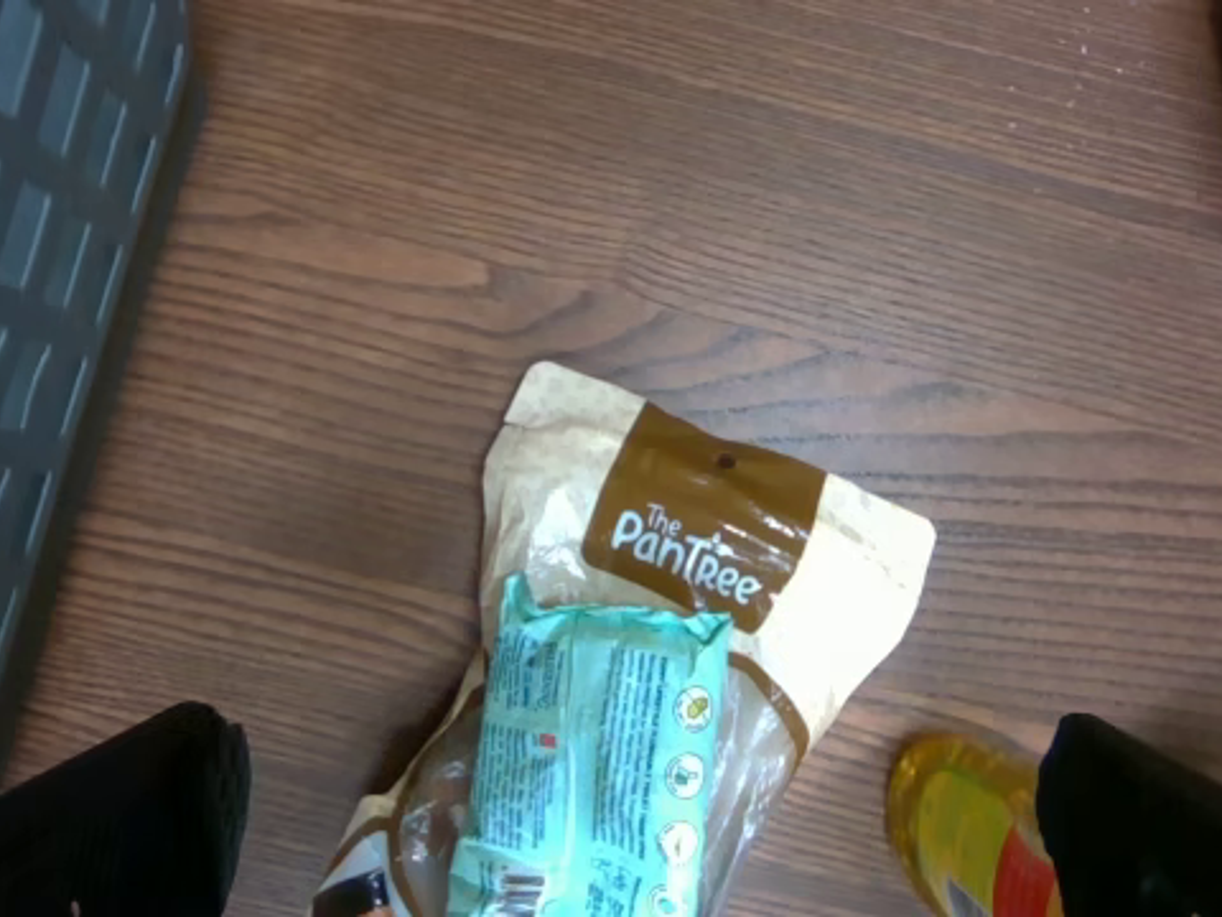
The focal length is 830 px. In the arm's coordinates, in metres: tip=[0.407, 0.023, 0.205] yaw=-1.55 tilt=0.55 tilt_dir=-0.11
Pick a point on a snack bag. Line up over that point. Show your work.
Snack bag: pixel (658, 518)
Spot straight below the gripper: (585, 620)
Offset right in the image ~ 0.024 m
Offset up in the image ~ 0.031 m
Image right, in the arm's axes = (cos(yaw), sin(yaw)) = (cos(-1.55), sin(-1.55)) = (0.021, -1.000)
Image up, in the arm's axes = (-sin(yaw), cos(yaw)) = (1.000, 0.021)
Move = offset right * image right + offset up * image up = 0.024 * (0.021, -1.000) + 0.031 * (1.000, 0.021) = (0.032, -0.023) m
Goal = tip + move = (0.407, 0.023) + (0.032, -0.023) = (0.439, 0.000) m
Length of the move = sqrt(0.032**2 + (-0.023)**2) = 0.039 m
Lined up before the move (within 0.02 m)? 0.039 >= 0.02, so no
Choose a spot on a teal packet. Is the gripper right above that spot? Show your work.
Teal packet: pixel (584, 839)
Spot straight below the gripper: (585, 620)
Offset right in the image ~ 0.001 m
Offset up in the image ~ -0.065 m
Image right, in the arm's axes = (cos(yaw), sin(yaw)) = (cos(-1.55), sin(-1.55)) = (0.021, -1.000)
Image up, in the arm's axes = (-sin(yaw), cos(yaw)) = (1.000, 0.021)
Move = offset right * image right + offset up * image up = 0.001 * (0.021, -1.000) + (-0.065) * (1.000, 0.021) = (-0.065, -0.002) m
Goal = tip + move = (0.407, 0.023) + (-0.065, -0.002) = (0.342, 0.021) m
Length of the move = sqrt((-0.065)**2 + (-0.002)**2) = 0.065 m
Lined up (within 0.02 m)? 0.065 >= 0.02, so no
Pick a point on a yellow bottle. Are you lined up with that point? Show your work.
Yellow bottle: pixel (963, 824)
Spot straight below the gripper: (585, 620)
Offset right in the image ~ 0.118 m
Offset up in the image ~ -0.062 m
Image right, in the arm's axes = (cos(yaw), sin(yaw)) = (cos(-1.55), sin(-1.55)) = (0.021, -1.000)
Image up, in the arm's axes = (-sin(yaw), cos(yaw)) = (1.000, 0.021)
Move = offset right * image right + offset up * image up = 0.118 * (0.021, -1.000) + (-0.062) * (1.000, 0.021) = (-0.060, -0.119) m
Goal = tip + move = (0.407, 0.023) + (-0.060, -0.119) = (0.347, -0.096) m
Length of the move = sqrt((-0.060)**2 + (-0.119)**2) = 0.133 m
Lined up (within 0.02 m)? 0.133 >= 0.02, so no
